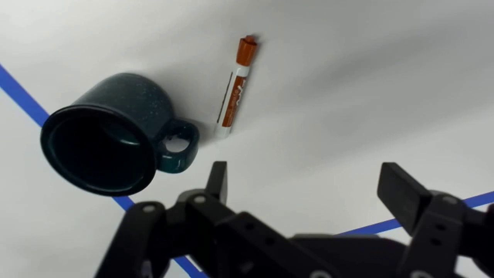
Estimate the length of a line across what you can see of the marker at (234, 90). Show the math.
Actual size ≈ 13.0 cm
Edge pixels: (221, 138), (250, 35)
Size in the image = √((250 - 221)² + (138 - 35)²) = 107 px
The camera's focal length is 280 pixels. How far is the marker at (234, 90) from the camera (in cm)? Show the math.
Depth = focal length · actual size / size in the image = 280 · 13.0 / 107 = 34.0 cm
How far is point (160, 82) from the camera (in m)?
0.321
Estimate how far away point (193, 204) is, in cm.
11.2
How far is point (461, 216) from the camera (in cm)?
10.5
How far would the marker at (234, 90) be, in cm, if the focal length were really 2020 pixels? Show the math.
Depth = focal length · actual size / size in the image = 2020 · 13.0 / 107 = 245.4 cm
